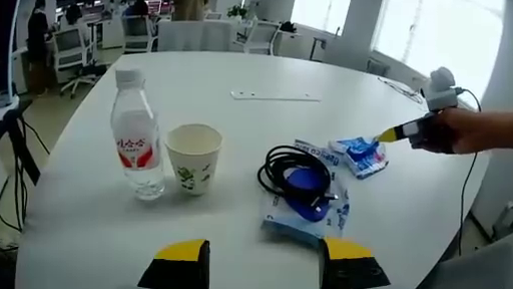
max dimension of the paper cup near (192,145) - 0.091m
